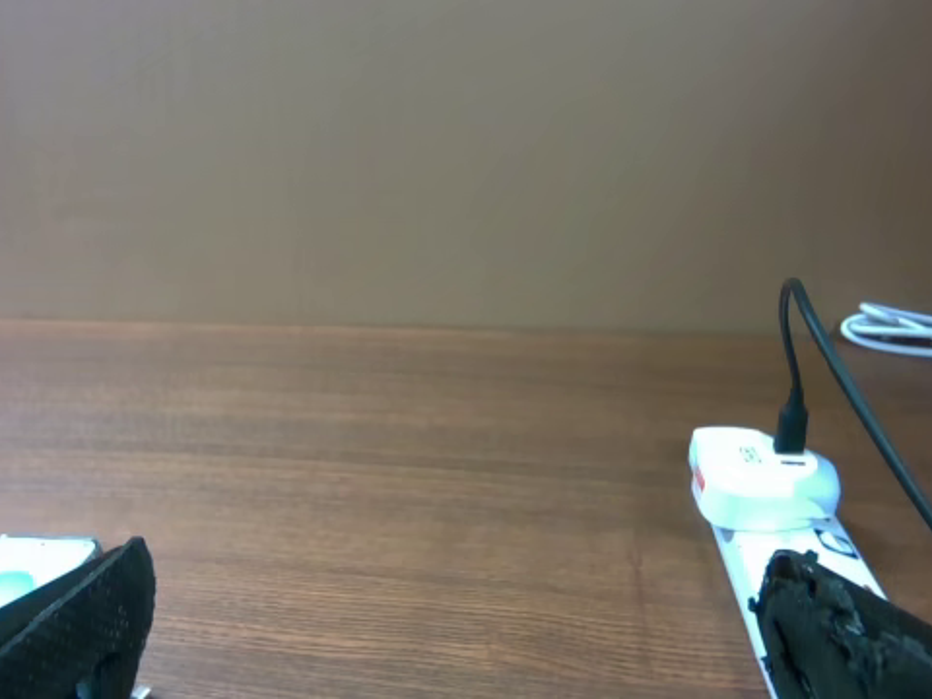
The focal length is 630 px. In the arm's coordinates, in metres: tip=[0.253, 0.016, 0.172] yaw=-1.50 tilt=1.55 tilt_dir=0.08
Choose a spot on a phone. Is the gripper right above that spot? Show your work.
Phone: pixel (18, 564)
Where the gripper would land: below the picture
Offset right in the picture ≈ -0.245 m
Offset up in the picture ≈ 0.186 m
Picture right, in the arm's axes = (cos(yaw), sin(yaw)) = (cos(-1.50), sin(-1.50)) = (0.071, -0.997)
Picture up, in the arm's axes = (-sin(yaw), cos(yaw)) = (0.997, 0.071)
Move = offset right × picture right + offset up × picture up = -0.245 × (0.071, -0.997) + 0.186 × (0.997, 0.071) = (0.168, 0.257) m
New position = tip + move = (0.253, 0.016) + (0.168, 0.257) = (0.421, 0.273) m
Length of the move = √(0.168² + 0.257²) = 0.307 m
Lined up (within 0.02 m)? 0.307 ≥ 0.02, so no
